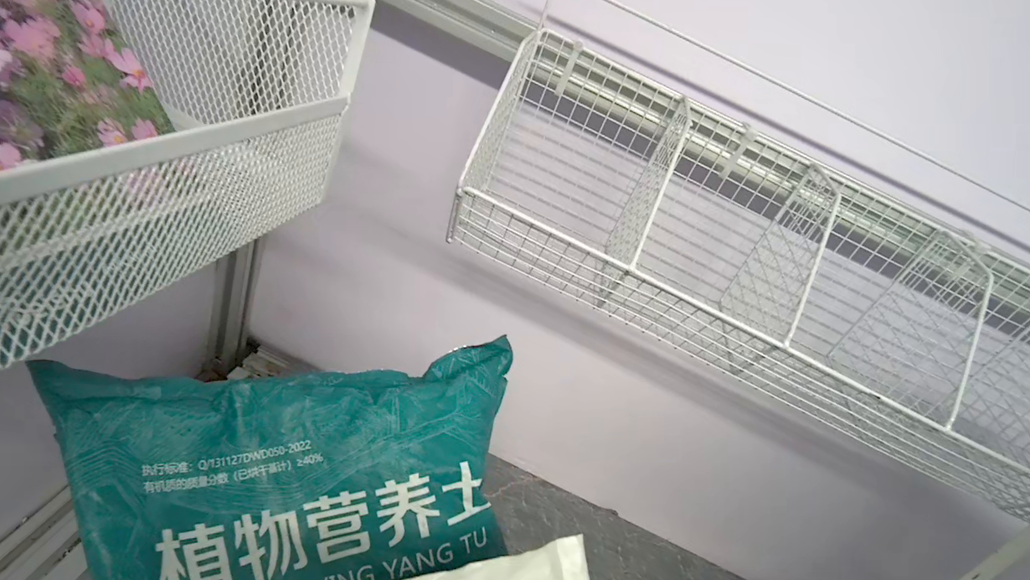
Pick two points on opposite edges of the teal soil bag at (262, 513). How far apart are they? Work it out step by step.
True size ~ 17.5 cm
Edges: (79, 523), (487, 503)
Size in pixels = sqrt((487 - 79)**2 + (523 - 503)**2) = 408 px
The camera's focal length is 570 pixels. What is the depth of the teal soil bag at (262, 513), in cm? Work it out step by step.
Distance from the camera = focal length * true size / size in pixels = 570 * 17.5 / 408 = 24.4 cm
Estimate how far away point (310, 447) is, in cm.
27.0
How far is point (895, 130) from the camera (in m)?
0.427
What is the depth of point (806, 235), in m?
0.477
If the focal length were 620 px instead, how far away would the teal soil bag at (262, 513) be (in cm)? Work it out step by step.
Distance from the camera = focal length * true size / size in pixels = 620 * 17.5 / 408 = 26.6 cm
